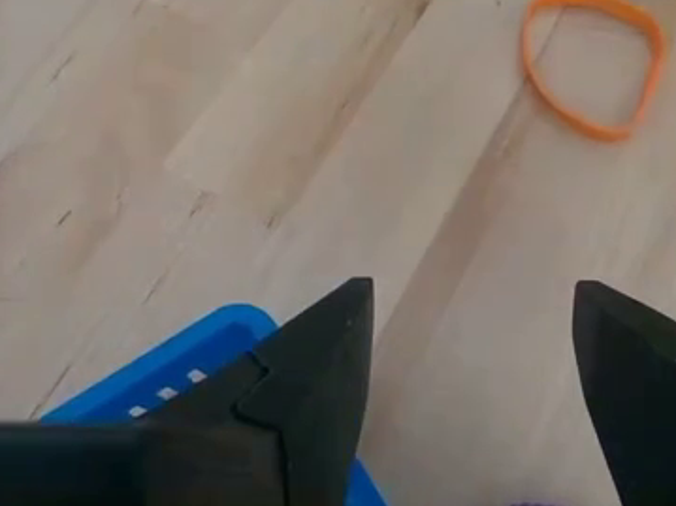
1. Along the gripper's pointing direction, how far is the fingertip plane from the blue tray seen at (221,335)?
about 16mm
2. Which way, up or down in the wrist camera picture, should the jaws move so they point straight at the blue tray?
down
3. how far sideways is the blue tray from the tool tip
55mm to the left
